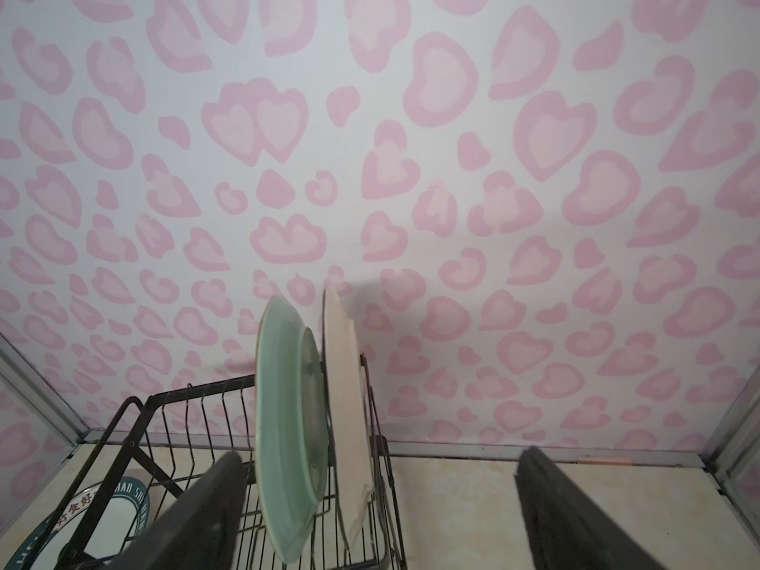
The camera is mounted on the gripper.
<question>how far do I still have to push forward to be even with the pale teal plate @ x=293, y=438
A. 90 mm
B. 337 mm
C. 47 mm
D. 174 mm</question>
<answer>A</answer>
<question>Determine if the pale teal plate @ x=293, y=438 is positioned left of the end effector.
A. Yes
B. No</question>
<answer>A</answer>
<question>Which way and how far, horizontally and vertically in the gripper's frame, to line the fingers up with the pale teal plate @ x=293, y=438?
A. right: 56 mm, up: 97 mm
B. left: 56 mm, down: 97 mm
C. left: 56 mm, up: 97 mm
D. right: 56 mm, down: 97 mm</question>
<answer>B</answer>
